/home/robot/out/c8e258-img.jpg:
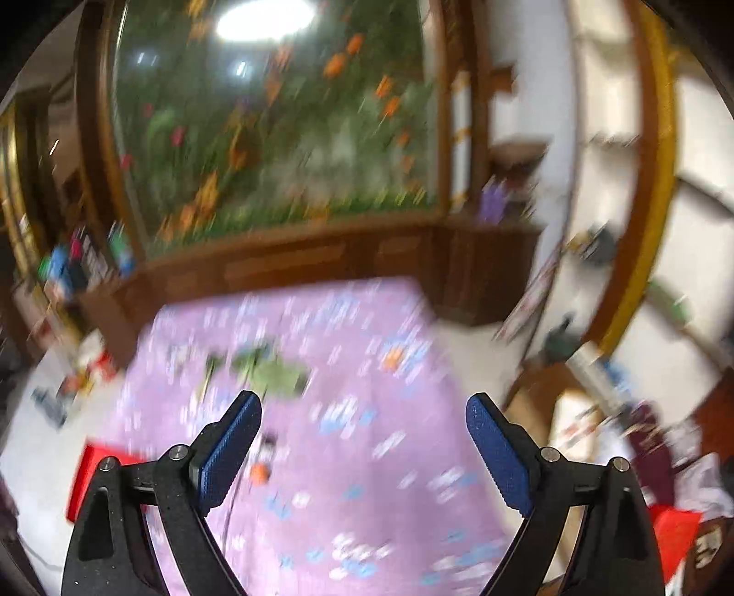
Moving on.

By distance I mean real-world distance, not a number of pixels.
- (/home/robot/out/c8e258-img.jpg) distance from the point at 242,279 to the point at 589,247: 172.6 cm
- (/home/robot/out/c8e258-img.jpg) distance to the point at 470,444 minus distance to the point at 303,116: -62.6 cm
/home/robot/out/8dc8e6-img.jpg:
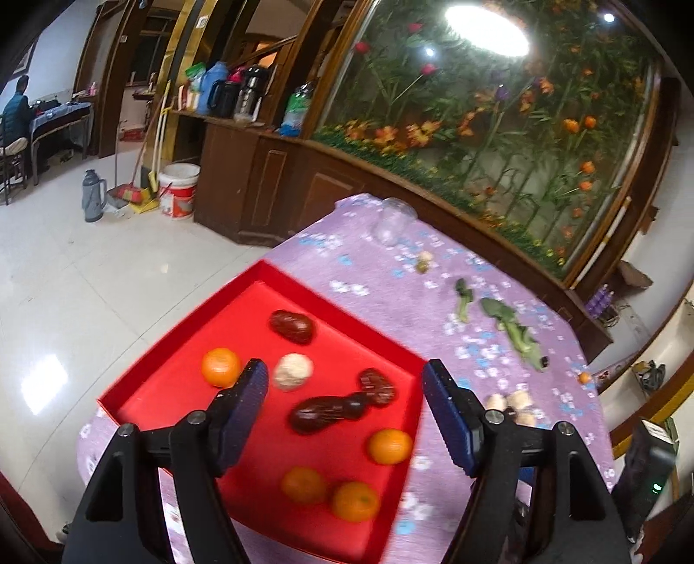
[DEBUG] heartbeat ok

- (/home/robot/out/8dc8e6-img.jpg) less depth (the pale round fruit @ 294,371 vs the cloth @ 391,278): The pale round fruit
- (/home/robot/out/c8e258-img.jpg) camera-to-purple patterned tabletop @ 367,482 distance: 41.8 cm
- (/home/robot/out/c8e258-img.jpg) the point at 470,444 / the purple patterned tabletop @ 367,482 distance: 19.7 cm
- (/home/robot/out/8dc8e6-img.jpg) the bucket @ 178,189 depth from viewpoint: 139.9 cm
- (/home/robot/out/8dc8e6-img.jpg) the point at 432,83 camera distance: 99.7 cm
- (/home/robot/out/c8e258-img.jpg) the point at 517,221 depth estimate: 136.4 cm
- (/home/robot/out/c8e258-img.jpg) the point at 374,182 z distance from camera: 136.8 cm
